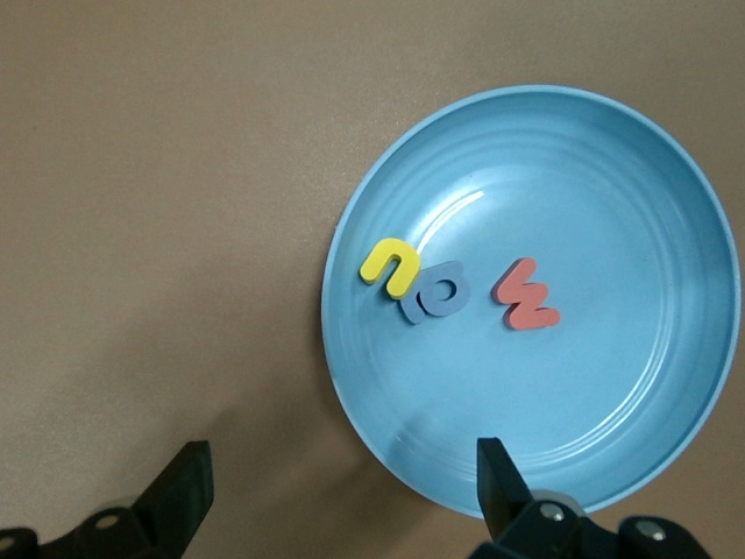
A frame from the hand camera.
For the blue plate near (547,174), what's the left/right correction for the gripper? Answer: Right 9.5 cm
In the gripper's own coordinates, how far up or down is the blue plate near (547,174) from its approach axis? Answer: Up 10.5 cm
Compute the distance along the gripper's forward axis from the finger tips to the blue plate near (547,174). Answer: Approximately 6.6 cm
